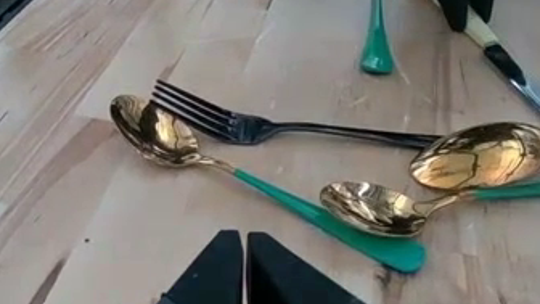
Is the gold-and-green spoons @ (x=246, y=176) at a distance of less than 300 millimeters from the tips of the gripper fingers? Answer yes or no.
Yes
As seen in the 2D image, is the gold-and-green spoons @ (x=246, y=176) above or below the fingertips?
Above
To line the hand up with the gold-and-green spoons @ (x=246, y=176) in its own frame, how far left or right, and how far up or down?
14 millimeters right, 42 millimeters down
